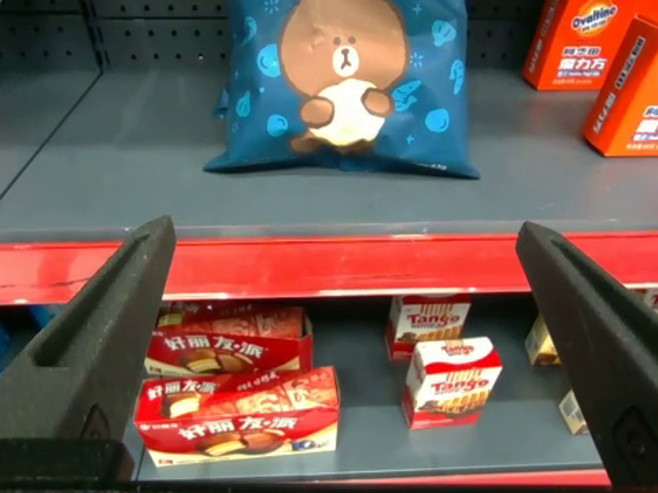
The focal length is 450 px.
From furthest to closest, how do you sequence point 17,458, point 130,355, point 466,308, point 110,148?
point 466,308, point 110,148, point 130,355, point 17,458

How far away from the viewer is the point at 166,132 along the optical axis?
39.0 centimetres

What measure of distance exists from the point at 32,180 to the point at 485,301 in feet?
2.257

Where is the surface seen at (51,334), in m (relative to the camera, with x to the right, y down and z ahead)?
(-0.050, 0.016, 0.078)

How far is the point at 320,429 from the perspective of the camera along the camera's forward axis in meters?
0.561

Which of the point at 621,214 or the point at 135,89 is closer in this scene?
the point at 621,214

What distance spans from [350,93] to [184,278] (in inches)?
6.59

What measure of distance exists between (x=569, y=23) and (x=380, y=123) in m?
0.282

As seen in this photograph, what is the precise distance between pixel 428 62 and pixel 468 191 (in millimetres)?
98

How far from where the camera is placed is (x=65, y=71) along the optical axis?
19.12 inches

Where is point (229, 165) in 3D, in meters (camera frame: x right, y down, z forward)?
(-0.074, -0.061, 0.330)

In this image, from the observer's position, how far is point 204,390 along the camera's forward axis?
53.2 centimetres

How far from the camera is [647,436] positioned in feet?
0.249

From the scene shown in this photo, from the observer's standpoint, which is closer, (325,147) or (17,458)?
(17,458)

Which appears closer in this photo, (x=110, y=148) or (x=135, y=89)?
(x=110, y=148)

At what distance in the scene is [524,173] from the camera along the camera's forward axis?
0.363 m

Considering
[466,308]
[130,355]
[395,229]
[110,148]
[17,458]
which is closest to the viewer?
[17,458]

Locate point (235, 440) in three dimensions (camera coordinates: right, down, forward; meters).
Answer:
(-0.118, 0.242, 0.551)

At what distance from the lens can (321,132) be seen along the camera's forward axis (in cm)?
30.8

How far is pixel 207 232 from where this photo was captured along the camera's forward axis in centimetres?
29.4

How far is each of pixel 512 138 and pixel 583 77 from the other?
16.3 centimetres

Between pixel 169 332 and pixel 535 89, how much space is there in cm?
54.4

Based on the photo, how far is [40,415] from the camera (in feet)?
0.213
